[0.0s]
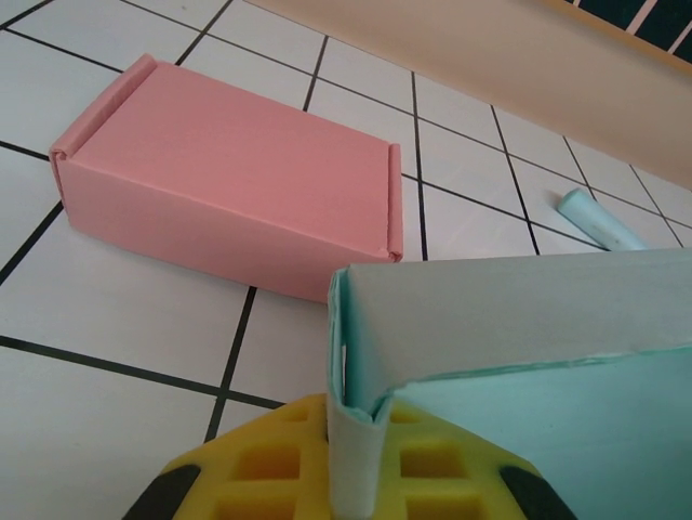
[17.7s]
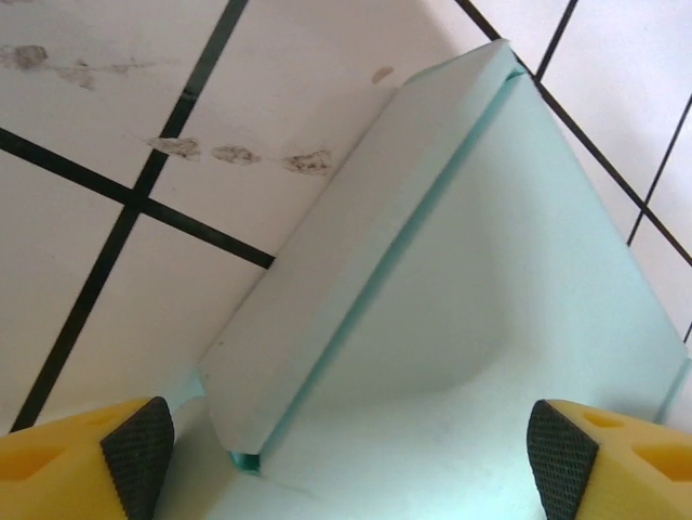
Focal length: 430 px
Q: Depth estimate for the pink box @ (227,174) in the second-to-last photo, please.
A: 7.7 in
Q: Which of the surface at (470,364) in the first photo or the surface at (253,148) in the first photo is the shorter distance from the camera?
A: the surface at (470,364) in the first photo
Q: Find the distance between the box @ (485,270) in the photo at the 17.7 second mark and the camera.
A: 4.0 in
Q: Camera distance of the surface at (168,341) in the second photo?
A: 4.3 in
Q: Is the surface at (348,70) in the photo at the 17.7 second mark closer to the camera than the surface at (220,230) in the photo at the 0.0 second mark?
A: yep
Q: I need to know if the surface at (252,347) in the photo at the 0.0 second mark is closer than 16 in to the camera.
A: yep
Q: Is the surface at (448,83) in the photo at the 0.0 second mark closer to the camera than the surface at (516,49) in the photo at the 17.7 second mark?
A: nope
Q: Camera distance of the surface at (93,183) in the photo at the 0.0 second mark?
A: 7.0 in
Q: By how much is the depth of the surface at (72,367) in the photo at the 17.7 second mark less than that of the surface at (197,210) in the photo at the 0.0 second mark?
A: 3.3 in
